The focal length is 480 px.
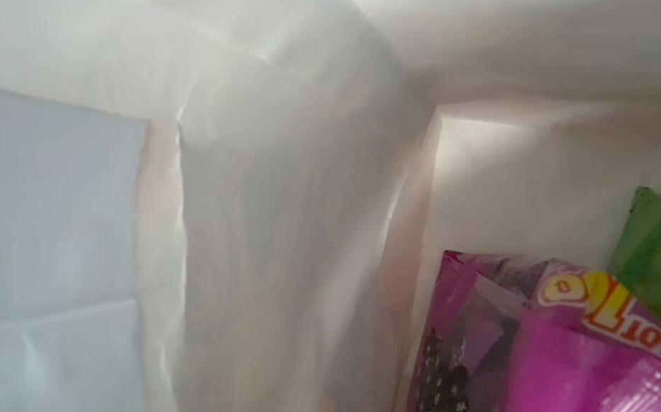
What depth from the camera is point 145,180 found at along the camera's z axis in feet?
0.281

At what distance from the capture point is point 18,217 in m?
0.066

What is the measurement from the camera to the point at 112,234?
82 millimetres

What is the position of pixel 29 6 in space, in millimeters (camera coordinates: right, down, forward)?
(-37, -23, 55)

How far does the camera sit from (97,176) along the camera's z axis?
76mm

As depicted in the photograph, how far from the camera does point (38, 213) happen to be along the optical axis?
0.069m

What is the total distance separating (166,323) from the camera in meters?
0.094

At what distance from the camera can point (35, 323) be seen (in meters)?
0.072

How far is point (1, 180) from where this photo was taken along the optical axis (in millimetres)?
62

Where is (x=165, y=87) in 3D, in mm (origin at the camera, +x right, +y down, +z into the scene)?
(-29, -20, 82)

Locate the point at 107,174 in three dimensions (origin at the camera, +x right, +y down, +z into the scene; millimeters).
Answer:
(-38, -5, 78)

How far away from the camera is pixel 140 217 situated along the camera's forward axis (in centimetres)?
8.6
